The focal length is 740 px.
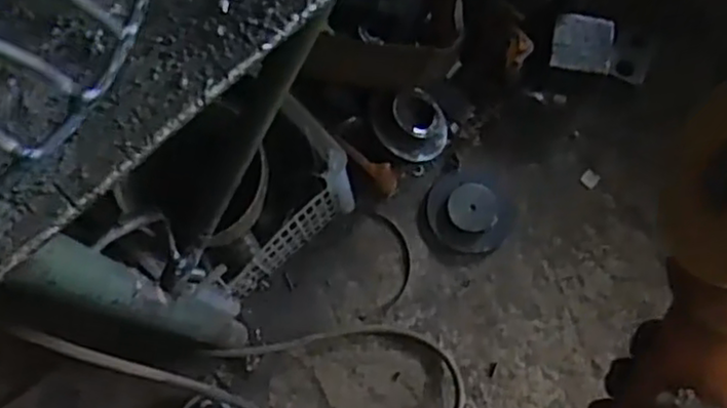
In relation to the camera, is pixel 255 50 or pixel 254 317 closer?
pixel 255 50

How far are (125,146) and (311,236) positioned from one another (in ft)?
2.835

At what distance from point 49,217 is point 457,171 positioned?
94.2 cm

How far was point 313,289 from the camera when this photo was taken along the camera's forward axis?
4.032 ft

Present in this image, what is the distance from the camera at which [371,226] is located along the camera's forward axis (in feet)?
4.075

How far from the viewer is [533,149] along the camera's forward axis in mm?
1251

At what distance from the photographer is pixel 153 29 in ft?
1.236

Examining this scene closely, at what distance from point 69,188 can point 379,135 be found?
0.826 metres

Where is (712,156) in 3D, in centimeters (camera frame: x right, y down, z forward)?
(14.5, -2.0, 30.7)

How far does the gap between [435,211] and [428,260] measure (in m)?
0.083

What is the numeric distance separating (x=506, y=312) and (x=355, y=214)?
0.299m

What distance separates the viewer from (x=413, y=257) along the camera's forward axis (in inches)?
48.22

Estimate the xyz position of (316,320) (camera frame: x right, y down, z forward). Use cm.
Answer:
(-7.7, 19.3, 121.8)

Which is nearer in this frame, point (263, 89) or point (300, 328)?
point (263, 89)

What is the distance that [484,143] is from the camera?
1.230 meters

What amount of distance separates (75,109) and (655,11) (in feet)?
4.442

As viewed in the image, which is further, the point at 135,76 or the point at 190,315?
the point at 190,315

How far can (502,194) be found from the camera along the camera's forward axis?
1233 millimetres

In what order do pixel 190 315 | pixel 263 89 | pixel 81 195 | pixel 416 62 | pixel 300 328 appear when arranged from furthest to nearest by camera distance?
1. pixel 300 328
2. pixel 416 62
3. pixel 190 315
4. pixel 263 89
5. pixel 81 195

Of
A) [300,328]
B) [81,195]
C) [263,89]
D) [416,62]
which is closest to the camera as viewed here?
[81,195]

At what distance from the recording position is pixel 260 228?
1.144 meters

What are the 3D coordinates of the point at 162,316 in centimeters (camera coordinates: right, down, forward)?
(-20.6, 11.6, 75.8)

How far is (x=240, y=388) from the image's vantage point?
3.925 ft
